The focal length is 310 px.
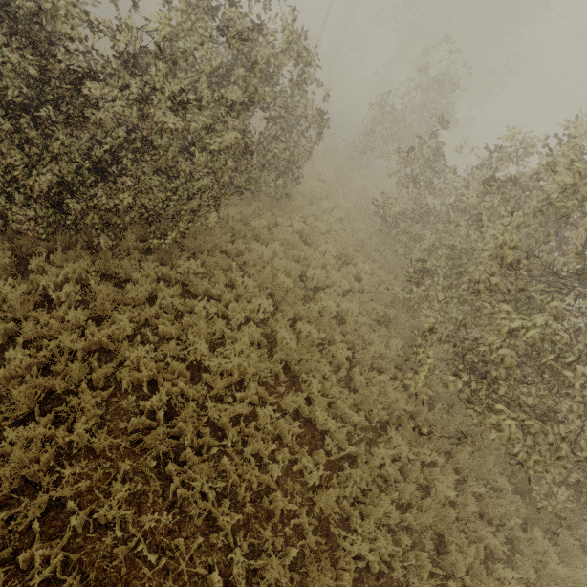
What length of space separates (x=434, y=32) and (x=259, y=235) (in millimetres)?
28988

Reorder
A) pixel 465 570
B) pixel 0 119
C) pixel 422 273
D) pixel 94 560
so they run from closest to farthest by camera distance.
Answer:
1. pixel 94 560
2. pixel 0 119
3. pixel 465 570
4. pixel 422 273

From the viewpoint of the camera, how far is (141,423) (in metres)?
4.78

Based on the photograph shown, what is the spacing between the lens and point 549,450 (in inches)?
187

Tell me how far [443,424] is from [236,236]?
7022 mm

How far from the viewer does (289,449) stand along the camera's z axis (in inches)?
215

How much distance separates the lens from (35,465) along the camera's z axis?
3.84 metres

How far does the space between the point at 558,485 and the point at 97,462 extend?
7.99 meters

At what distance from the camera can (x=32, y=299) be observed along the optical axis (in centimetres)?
538

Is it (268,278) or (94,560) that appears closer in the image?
(94,560)

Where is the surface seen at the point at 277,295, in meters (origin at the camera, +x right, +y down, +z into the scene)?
(-0.40, 0.06, 7.77)

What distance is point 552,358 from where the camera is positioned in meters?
4.32

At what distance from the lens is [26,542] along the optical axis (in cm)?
364

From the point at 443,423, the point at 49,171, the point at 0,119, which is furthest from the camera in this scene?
the point at 443,423

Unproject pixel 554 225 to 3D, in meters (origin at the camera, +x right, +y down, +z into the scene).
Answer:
(5.06, -1.33, 6.01)

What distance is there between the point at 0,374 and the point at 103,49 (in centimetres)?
1890

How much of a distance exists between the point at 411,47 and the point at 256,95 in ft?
83.7

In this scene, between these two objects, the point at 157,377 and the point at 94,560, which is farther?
the point at 157,377

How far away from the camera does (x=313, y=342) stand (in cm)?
727

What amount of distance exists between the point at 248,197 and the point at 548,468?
31.9ft

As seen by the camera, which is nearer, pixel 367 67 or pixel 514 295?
pixel 514 295

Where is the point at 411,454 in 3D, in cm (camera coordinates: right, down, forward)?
(217, 296, 562)
